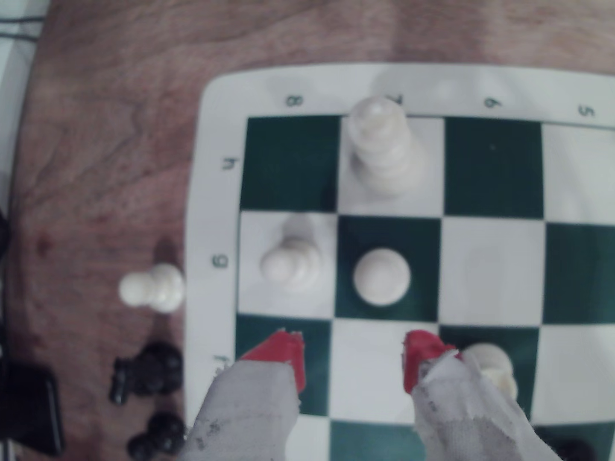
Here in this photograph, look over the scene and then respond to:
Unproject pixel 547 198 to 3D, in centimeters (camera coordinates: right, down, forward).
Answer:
(8.6, -1.2, 17.4)

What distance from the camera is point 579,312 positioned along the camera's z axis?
168mm

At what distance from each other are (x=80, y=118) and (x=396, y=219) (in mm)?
156

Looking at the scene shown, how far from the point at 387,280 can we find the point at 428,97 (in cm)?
7.0

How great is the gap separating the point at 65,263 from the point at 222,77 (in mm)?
111

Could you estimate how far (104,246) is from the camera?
0.215 metres

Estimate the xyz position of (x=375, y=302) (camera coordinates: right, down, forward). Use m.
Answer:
(0.023, 0.025, 0.179)

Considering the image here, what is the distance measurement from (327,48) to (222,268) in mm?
96

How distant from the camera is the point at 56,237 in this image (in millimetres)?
223

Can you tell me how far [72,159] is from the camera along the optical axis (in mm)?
225

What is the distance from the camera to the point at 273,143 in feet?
0.655

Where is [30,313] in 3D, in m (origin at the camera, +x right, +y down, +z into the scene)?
(-0.142, 0.040, 0.224)

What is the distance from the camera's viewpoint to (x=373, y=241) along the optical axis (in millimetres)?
188

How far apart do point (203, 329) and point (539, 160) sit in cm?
14.3

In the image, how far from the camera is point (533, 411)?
0.553ft

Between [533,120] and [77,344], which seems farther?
[77,344]

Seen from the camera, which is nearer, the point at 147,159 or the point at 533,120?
the point at 533,120

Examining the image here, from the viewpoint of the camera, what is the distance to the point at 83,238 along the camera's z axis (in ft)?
0.718

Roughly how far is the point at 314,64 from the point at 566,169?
4.12 inches

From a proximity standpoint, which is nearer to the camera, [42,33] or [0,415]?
[0,415]

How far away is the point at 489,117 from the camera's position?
0.596 feet
